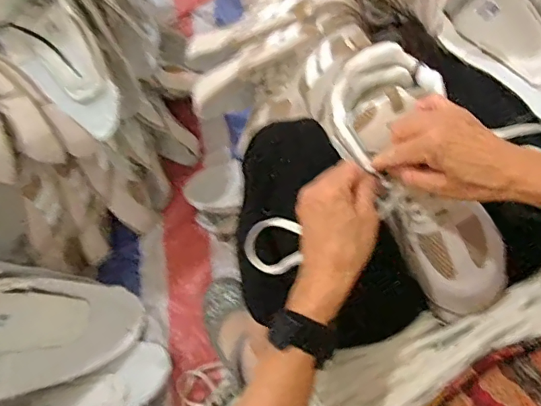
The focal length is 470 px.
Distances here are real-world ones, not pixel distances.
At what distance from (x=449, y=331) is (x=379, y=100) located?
0.216 m

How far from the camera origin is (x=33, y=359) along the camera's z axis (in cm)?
72.4

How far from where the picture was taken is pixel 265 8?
1.938 ft

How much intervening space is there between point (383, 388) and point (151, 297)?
489mm

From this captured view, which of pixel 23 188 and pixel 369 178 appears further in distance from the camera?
pixel 23 188

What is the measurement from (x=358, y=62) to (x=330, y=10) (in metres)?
0.172

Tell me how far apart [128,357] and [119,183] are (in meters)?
0.260

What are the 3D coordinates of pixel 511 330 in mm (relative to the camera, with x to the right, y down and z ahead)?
(207, 109, 388)

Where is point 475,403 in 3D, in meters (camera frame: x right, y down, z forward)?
(0.159, 0.153, 0.356)

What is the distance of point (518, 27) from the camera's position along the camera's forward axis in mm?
508

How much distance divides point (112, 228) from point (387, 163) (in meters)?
0.540

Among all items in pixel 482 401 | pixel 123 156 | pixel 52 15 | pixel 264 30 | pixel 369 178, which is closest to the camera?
pixel 482 401

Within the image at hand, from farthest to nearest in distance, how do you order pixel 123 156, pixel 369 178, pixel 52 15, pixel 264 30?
pixel 123 156
pixel 52 15
pixel 264 30
pixel 369 178

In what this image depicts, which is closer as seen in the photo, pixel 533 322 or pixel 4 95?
pixel 533 322

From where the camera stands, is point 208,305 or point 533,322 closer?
point 533,322

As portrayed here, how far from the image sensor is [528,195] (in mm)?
325

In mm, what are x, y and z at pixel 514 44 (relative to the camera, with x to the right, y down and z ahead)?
(290, -188, 510)

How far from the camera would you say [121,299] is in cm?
77.0

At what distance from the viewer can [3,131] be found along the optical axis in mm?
623

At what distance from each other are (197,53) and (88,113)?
21.9 centimetres

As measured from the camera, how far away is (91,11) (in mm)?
679

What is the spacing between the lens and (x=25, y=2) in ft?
2.356

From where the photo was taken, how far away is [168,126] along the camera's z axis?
2.583ft
